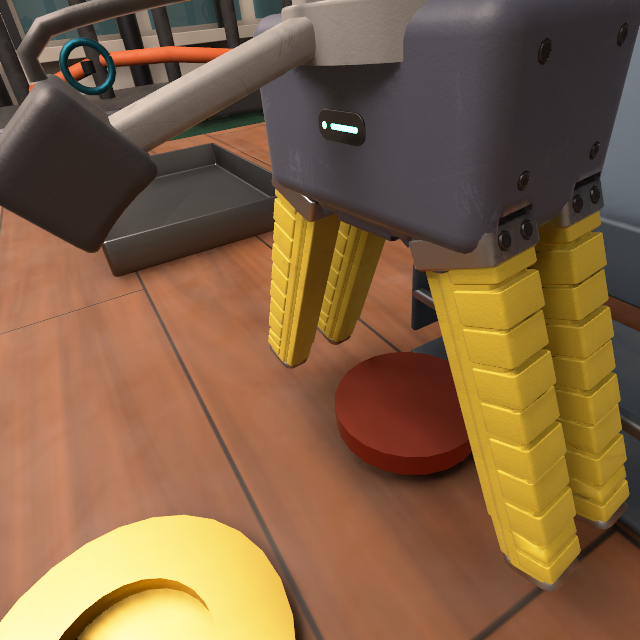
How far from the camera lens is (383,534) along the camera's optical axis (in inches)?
7.28

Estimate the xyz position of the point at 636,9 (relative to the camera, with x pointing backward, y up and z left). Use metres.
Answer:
(-0.095, 0.066, -0.067)

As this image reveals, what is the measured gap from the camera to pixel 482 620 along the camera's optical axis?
0.156 meters

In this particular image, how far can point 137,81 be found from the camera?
9.135 feet

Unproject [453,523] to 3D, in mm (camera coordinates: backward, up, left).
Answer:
(-186, -84, -55)

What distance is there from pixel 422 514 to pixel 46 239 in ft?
1.637

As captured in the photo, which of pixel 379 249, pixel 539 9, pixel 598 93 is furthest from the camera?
pixel 379 249

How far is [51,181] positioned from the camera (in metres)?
0.083

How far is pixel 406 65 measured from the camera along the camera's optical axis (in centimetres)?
9.3

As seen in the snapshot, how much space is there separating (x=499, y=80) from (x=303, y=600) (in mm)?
175

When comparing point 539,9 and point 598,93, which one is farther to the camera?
point 598,93

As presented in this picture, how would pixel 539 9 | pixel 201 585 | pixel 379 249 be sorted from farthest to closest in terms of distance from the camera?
1. pixel 379 249
2. pixel 201 585
3. pixel 539 9

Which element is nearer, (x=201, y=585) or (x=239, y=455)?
(x=201, y=585)

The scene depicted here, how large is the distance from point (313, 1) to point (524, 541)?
5.96 inches

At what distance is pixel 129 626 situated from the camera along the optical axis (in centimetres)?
16.5

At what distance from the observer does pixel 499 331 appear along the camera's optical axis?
10.8 cm

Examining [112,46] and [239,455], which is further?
[112,46]

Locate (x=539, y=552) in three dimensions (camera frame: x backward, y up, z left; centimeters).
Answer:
(-12.7, -6.6, -6.2)

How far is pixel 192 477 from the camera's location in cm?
21.7

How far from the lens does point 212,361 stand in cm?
29.1

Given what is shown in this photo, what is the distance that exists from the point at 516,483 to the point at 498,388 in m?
0.030

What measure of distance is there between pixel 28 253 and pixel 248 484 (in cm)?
40.6

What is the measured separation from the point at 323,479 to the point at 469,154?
0.163m
